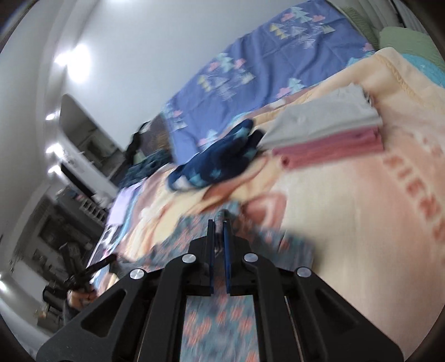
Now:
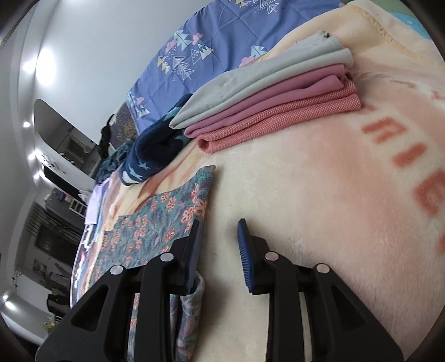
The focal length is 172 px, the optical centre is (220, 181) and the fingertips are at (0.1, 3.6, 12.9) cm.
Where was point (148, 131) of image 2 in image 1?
[226, 143]
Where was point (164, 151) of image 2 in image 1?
[237, 163]
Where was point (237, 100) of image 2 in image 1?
[318, 138]
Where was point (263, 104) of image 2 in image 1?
[332, 143]
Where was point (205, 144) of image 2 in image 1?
[286, 162]
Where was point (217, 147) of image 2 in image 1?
[297, 166]
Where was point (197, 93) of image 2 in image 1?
[276, 123]
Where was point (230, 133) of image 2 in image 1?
[307, 158]
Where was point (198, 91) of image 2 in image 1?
[277, 121]
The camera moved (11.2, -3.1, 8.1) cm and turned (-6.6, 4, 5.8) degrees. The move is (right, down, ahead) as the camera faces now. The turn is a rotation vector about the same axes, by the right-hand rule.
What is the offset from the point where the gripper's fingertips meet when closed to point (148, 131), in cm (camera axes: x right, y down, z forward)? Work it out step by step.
Match in image 1: (226, 143)
Lens distortion: too large to triangulate
Depth by eye ≈ 31.0 cm
Right of the camera ≈ -14.4 cm
Down from the camera ≈ -10.0 cm
From the fingertips = (right, down, depth) - fingertips = (-14.4, -10.0, 31.0) - (0.1, 3.6, 12.9) = (-14.5, -13.6, 18.1) cm
If I closed now, would that point be between the fingertips? no
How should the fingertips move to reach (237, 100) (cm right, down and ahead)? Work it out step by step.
Match in image 1: (318, 138)
Lens distortion: too large to triangulate
Depth by eye ≈ 14.8 cm
Right of the camera ≈ 1.6 cm
Down from the camera ≈ -7.7 cm
From the fingertips = (right, down, depth) - fingertips = (1.6, -7.7, 14.8) - (0.1, 3.6, 12.9) = (1.5, -11.3, 1.9) cm
If I closed now, would that point be between the fingertips? no
